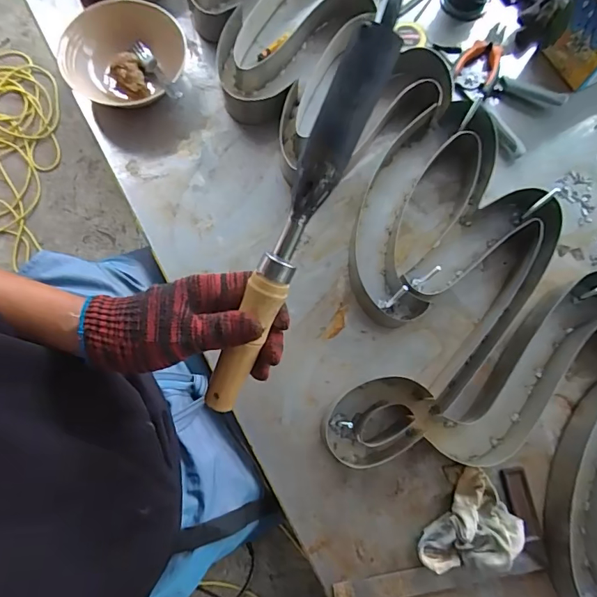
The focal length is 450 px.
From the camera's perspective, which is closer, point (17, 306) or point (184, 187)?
point (17, 306)

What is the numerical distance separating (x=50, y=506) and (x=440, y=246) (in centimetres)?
52.1

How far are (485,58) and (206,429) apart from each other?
2.221 ft

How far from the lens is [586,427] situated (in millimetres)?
560

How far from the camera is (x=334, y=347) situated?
578mm

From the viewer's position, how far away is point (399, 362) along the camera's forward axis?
57.4cm

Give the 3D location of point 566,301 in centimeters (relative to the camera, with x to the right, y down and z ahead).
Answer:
(36.2, 0.4, 61.1)

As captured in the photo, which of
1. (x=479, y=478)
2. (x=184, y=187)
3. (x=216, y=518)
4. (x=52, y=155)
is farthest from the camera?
(x=52, y=155)

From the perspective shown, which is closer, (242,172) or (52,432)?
(52,432)

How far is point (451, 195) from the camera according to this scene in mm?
638

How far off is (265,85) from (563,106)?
0.451m

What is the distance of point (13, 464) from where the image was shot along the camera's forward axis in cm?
28.2

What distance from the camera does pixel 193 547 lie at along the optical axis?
1.496 feet

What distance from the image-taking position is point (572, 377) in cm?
58.6

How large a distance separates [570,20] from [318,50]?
1.176 ft

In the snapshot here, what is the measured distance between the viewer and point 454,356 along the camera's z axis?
578 mm

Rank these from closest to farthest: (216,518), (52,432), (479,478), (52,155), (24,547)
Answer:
(24,547) < (52,432) < (216,518) < (479,478) < (52,155)

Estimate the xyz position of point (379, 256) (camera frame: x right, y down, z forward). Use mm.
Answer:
(109, -56, 606)

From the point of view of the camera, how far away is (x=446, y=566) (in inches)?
19.75

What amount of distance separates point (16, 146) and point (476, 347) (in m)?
1.523

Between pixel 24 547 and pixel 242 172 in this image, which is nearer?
pixel 24 547

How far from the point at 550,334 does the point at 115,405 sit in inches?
21.00

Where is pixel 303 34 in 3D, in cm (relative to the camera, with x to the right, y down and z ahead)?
(0.7, -39.2, 67.4)
